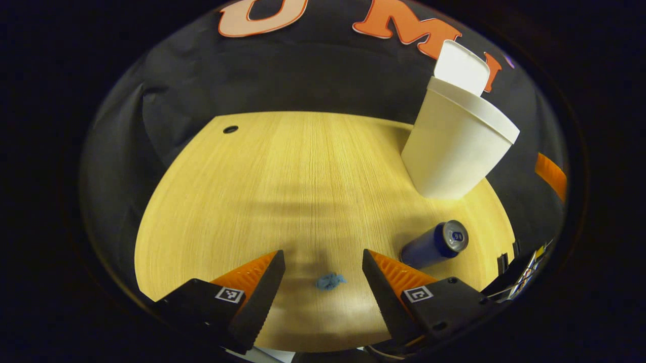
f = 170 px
1. What's the distance from my viewpoint to pixel column 331, row 135? Reply in plain English.
43.6 centimeters or so.
2. Find the depth of pixel column 314, row 248. Reply in plain English.
Looks like 22.2 centimeters.
3. Need the closer of pixel column 261, row 170 and pixel column 373, row 144 to the camera. Reply in plain English.
That's pixel column 261, row 170.
4. How far back from the lens is pixel column 377, row 245? Reply in plain English.
That's 23.1 centimeters.
5. quick q: pixel column 347, row 150 under 20 centimeters from the cam?
no
6. From the viewpoint of this shot, is pixel column 392, row 235 under 10 centimeters away?
no
